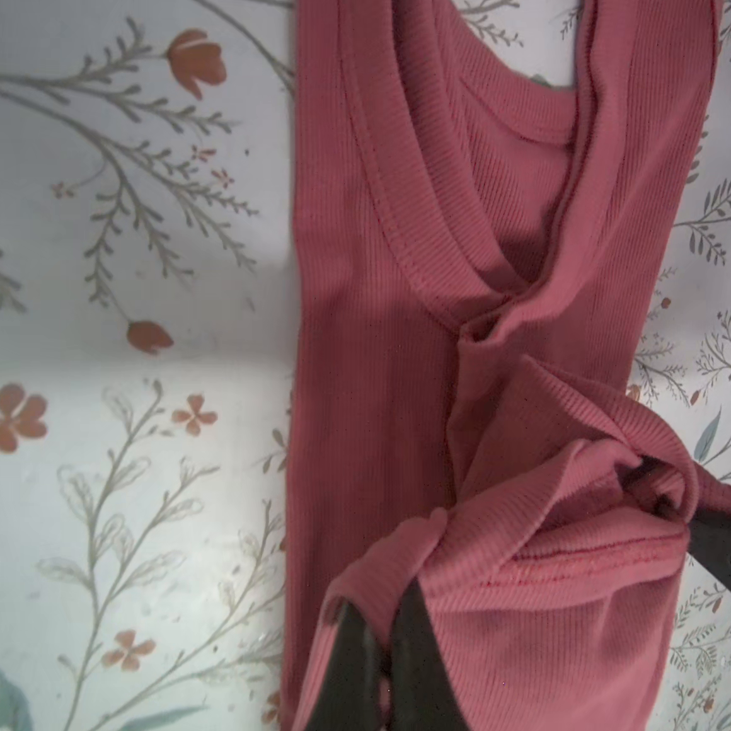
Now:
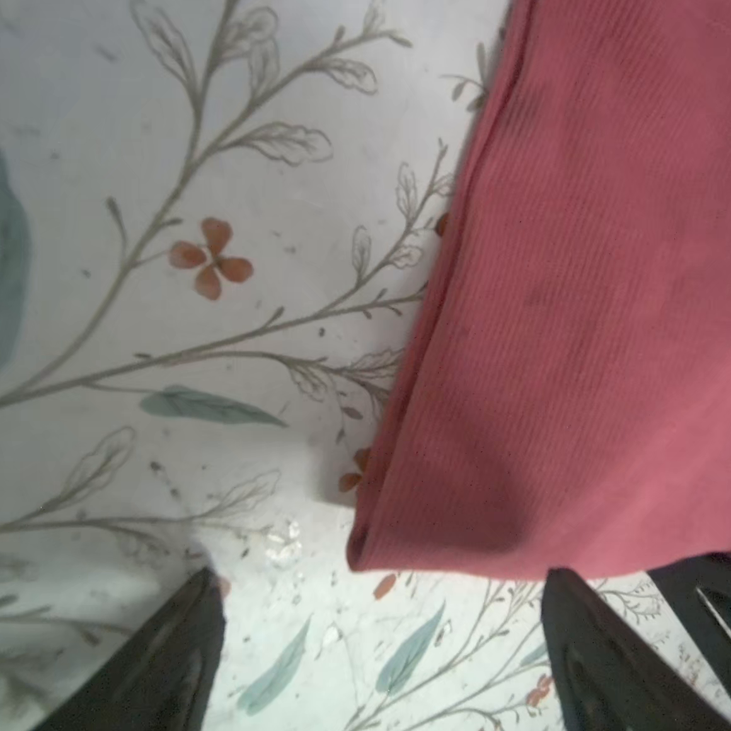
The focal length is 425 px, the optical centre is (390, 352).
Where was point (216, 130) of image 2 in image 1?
[98, 594]
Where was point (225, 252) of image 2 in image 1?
[127, 647]
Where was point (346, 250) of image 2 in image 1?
[209, 603]
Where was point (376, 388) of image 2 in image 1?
[263, 662]
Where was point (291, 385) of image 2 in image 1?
[198, 690]
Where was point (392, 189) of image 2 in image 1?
[230, 553]
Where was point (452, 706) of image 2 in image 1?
out of view
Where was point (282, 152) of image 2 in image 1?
[143, 580]
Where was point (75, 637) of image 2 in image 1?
out of view
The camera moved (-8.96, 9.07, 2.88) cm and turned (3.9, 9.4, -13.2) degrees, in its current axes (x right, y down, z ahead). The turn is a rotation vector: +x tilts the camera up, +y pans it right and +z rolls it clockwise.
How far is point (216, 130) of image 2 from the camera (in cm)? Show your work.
In image 1: (98, 594)
Lens distortion: small, but non-square pixels can throw off triangulation
Estimated depth ≈ 7.8 cm
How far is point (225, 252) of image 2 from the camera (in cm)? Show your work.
In image 1: (127, 647)
Lens distortion: small, but non-square pixels can throw off triangulation
Estimated depth ≈ 8.3 cm
